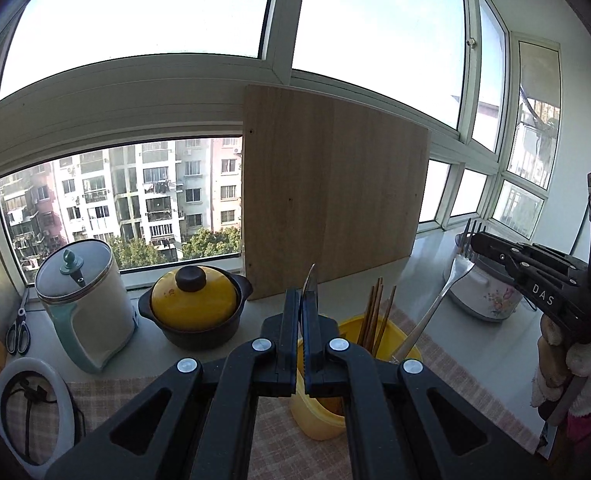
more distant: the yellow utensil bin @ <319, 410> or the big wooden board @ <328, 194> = big wooden board
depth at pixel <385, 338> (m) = 0.278
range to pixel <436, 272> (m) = 0.659
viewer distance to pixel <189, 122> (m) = 0.334
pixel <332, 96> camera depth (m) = 0.403
